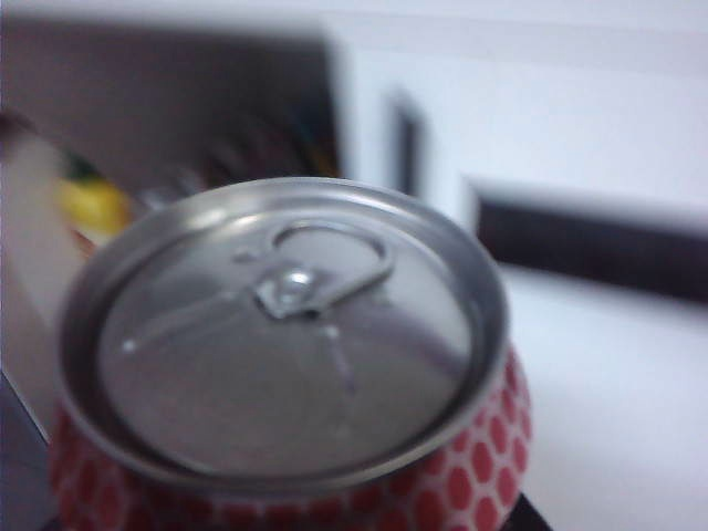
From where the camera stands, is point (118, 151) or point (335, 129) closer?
point (335, 129)

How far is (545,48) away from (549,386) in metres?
0.144

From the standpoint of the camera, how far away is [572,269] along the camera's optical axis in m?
0.268

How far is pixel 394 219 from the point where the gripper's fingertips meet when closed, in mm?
48

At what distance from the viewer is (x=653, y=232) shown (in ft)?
0.797

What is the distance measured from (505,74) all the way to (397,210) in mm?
159

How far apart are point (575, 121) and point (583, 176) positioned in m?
0.027

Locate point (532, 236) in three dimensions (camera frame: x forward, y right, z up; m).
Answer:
(0.265, 0.091, 0.014)

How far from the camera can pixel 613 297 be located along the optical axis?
0.265 metres

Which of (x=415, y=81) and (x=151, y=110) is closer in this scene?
(x=415, y=81)

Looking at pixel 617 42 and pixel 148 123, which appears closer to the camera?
pixel 617 42

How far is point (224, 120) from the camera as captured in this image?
286mm

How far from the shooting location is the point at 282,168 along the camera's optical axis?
290mm

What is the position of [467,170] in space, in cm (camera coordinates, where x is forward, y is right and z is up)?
(25.6, 5.4, 4.7)

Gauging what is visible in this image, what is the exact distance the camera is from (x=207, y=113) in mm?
287

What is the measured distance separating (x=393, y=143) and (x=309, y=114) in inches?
1.88

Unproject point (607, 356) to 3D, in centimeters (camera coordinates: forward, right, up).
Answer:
(23.1, 11.3, -4.3)

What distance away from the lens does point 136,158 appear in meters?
0.325

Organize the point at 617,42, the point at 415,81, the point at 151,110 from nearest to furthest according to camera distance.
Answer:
the point at 617,42 < the point at 415,81 < the point at 151,110

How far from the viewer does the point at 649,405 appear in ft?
0.687

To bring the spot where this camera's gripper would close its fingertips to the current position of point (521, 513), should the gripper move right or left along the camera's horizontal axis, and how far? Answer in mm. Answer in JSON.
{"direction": "right", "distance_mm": 35}

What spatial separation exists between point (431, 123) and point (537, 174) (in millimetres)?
57

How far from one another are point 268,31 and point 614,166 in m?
0.177

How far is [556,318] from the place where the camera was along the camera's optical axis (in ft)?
0.827

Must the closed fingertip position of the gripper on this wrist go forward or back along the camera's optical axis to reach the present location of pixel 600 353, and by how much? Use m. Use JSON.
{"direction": "forward", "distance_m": 0.137}

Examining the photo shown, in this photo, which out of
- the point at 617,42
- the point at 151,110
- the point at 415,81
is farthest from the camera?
the point at 151,110

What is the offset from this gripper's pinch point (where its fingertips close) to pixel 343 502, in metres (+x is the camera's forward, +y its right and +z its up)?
(-0.043, 0.007, 0.012)
